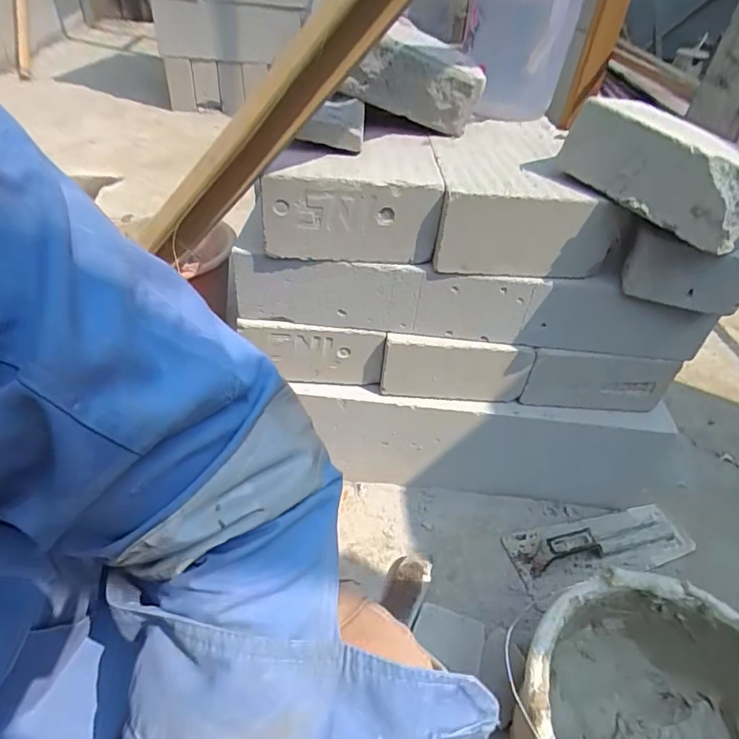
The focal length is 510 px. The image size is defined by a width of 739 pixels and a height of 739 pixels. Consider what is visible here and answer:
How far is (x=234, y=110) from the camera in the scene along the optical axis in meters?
1.98

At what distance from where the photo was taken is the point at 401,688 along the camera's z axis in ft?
0.65

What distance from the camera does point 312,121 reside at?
52.8cm

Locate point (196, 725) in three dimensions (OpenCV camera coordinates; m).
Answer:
(-0.066, 0.136, 0.194)

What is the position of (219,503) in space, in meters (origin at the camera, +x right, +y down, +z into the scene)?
(-0.062, 0.056, 0.212)

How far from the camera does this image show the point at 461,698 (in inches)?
7.94

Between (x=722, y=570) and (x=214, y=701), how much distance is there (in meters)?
0.84

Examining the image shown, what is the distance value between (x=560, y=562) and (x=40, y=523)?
2.361 feet

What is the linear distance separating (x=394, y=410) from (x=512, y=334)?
0.642 feet

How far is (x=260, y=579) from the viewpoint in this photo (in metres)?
0.22

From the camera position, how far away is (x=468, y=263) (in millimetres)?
586

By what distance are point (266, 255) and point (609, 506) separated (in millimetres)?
676

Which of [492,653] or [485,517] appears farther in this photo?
[485,517]

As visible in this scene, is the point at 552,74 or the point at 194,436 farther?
the point at 552,74

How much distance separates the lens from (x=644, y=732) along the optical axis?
53.4 centimetres

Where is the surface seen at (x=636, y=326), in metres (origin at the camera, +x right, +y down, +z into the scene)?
(0.333, -0.053, 0.633)

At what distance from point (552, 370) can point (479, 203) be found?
266mm

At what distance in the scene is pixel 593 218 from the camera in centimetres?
54.8

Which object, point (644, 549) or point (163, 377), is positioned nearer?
point (163, 377)

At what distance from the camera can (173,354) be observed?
19.8 centimetres

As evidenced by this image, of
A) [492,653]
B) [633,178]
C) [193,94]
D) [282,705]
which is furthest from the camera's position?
[193,94]

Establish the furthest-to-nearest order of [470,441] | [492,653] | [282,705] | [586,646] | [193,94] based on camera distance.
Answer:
[193,94] > [470,441] > [492,653] > [586,646] > [282,705]

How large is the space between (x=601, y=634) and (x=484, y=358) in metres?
0.35
